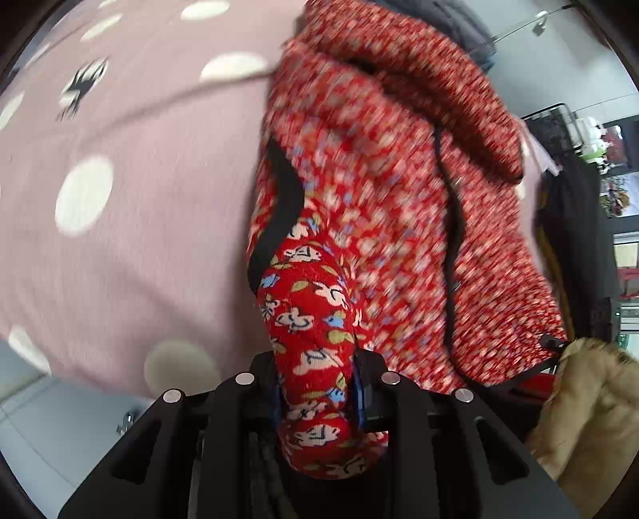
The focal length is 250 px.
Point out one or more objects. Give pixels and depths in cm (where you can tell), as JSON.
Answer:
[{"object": "red floral garment", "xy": [360, 191]}, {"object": "pink bed cover", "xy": [119, 240], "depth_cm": 15.0}]

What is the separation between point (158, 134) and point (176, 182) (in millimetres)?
57

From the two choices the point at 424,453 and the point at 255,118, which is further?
the point at 255,118

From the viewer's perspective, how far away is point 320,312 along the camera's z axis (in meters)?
0.097

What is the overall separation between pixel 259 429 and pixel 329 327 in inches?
1.84

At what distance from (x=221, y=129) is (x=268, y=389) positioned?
217 mm

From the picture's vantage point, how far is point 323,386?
0.084 metres

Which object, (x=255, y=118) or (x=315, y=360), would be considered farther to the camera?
(x=255, y=118)

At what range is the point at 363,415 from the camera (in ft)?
0.223

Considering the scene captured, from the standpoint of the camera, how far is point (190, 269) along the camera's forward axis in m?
0.176

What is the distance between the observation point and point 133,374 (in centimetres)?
14.7

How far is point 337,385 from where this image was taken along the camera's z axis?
8.4cm

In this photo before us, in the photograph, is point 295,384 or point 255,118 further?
point 255,118

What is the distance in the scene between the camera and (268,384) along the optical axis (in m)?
0.079

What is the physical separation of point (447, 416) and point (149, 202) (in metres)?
0.233

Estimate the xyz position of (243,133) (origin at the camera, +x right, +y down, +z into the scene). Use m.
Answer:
(-0.068, -0.128, 0.196)

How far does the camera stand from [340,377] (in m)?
0.086

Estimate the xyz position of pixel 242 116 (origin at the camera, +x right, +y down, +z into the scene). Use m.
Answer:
(-0.072, -0.148, 0.195)
